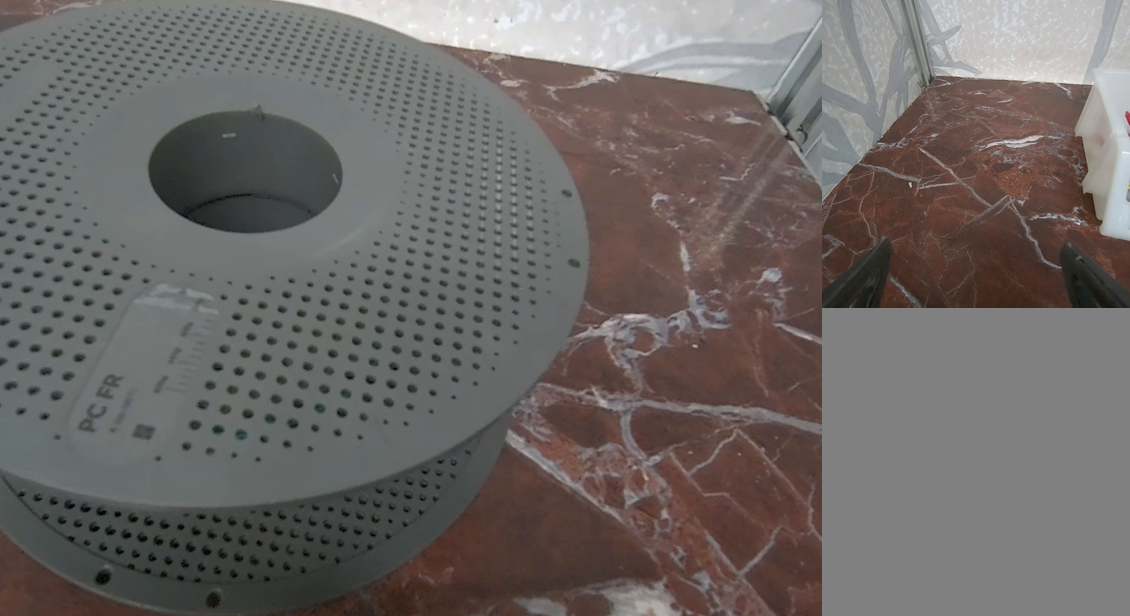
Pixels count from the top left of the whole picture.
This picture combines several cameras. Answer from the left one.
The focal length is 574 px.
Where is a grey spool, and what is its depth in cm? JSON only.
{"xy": [22, 231], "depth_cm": 14.0}
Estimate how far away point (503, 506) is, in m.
0.187
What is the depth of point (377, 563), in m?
0.169
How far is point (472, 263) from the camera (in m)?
0.155
